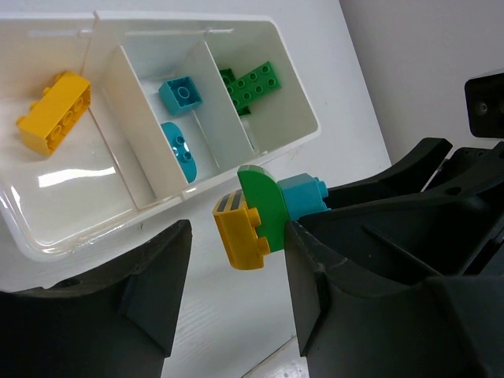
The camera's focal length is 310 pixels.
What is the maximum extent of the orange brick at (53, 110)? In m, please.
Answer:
0.070 metres
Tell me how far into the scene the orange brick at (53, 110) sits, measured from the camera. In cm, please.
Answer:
23.0 centimetres
